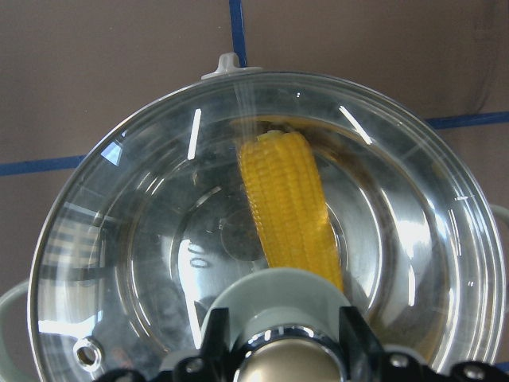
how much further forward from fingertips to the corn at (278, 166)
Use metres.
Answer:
0.066 metres along the approach axis.
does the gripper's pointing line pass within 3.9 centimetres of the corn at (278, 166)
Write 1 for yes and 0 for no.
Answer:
0
